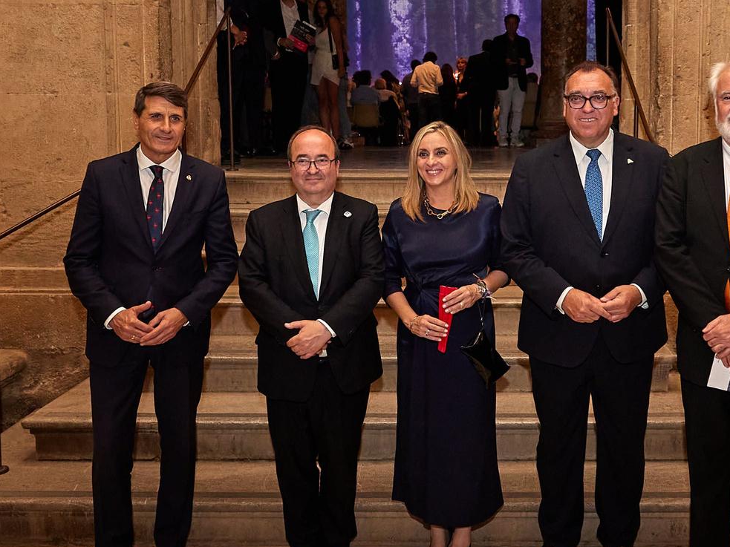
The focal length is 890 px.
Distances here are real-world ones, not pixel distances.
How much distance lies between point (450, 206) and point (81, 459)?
2380 mm

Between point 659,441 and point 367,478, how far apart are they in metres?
1.40

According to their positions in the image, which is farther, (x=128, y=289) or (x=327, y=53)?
(x=327, y=53)

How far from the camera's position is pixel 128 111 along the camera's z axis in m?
5.47

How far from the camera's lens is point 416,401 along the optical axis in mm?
3401

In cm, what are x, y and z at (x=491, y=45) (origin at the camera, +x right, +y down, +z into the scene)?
(160, -291, 1117)

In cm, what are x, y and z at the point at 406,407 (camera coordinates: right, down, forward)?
(17, 50, 344)

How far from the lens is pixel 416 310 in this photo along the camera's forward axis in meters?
3.39

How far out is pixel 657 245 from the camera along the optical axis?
9.99ft

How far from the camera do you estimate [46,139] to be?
5.53 m

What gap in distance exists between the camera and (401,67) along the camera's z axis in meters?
25.9

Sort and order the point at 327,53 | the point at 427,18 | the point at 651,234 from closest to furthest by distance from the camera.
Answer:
the point at 651,234 < the point at 327,53 < the point at 427,18

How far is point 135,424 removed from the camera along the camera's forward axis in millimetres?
3718

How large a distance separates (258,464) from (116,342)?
1259 millimetres

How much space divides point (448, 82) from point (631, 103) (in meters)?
7.55

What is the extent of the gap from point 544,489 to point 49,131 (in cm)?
365

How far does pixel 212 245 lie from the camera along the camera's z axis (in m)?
3.53

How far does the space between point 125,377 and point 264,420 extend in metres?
1.11

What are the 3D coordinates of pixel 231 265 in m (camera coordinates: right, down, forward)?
(-0.49, -0.04, 3.54)

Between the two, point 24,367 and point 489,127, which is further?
point 489,127

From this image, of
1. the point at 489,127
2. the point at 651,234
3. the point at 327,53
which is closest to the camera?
the point at 651,234

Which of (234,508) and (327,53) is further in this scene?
(327,53)

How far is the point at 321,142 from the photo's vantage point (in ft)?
11.0
